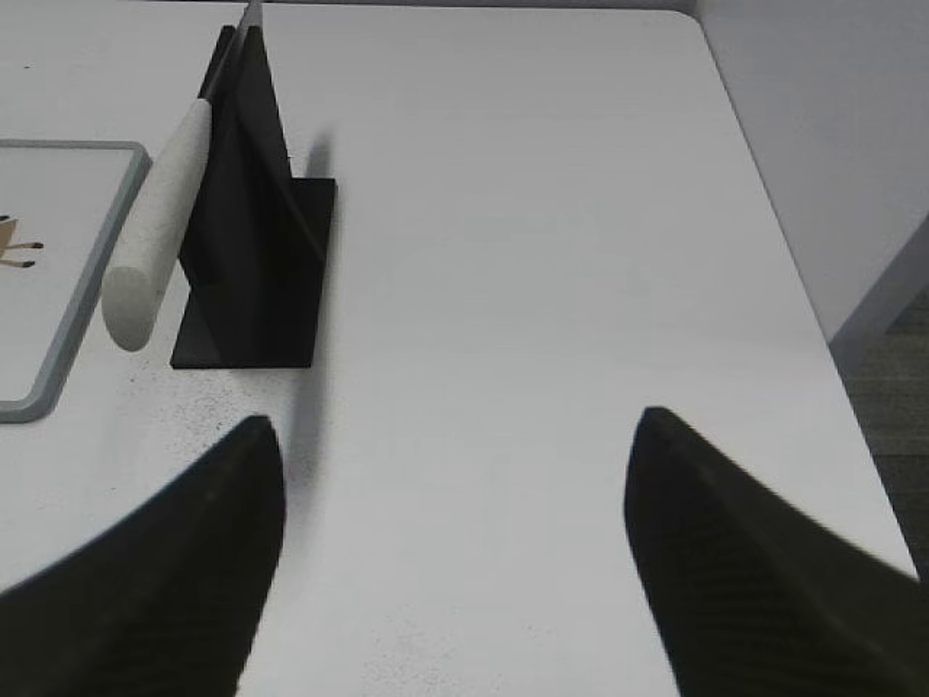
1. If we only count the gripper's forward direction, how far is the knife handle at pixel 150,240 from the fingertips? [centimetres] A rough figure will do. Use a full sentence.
Measured along the approach axis, the fingertips are short of the knife handle at pixel 150,240 by 16 centimetres.
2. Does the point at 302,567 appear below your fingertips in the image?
Yes.
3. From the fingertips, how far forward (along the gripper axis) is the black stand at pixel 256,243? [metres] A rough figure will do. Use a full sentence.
Along where the gripper points, the separation between its tips and the black stand at pixel 256,243 is 0.28 metres.
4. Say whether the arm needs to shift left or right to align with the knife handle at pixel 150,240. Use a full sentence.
In the photo, the knife handle at pixel 150,240 is found to the left of the gripper.
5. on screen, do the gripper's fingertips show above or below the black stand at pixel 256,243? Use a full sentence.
In the 2D image, the gripper's fingertips are below the black stand at pixel 256,243.
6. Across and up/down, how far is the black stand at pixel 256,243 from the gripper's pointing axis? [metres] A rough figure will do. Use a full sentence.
The sideways and vertical offset from the gripper's axis to the black stand at pixel 256,243 is 0.11 metres to the left and 0.05 metres down.
